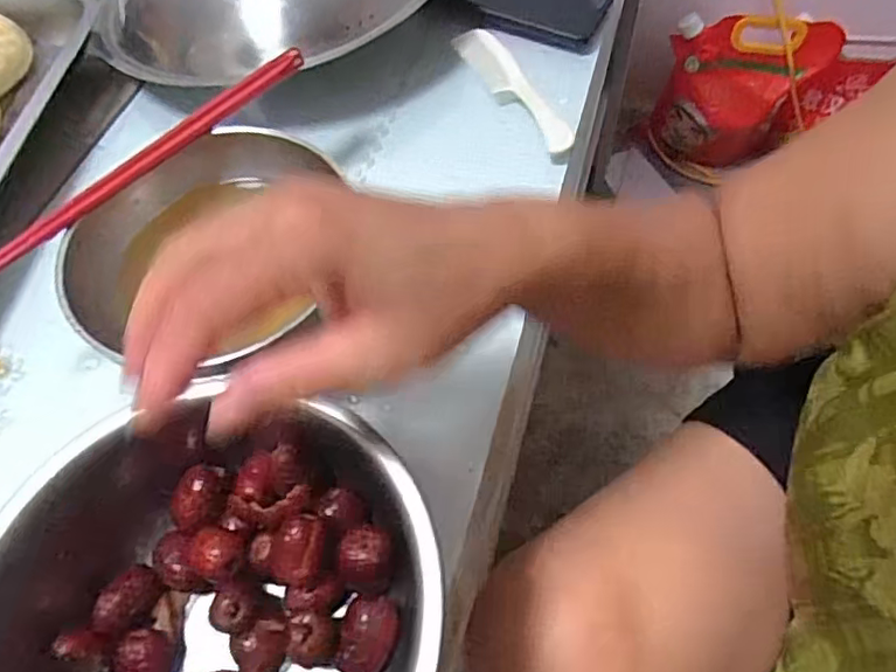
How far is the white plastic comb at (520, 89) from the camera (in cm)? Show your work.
Edges: (467, 32), (565, 154)
True size ≈ 12.1 cm
Size in the image = sqrt((565 - 467)^2 + (154 - 32)^2) = 156 px
Focal length ≈ 650 px
Depth = focal length * true size / size in the image = 650 * 12.1 / 156 = 50.4 cm
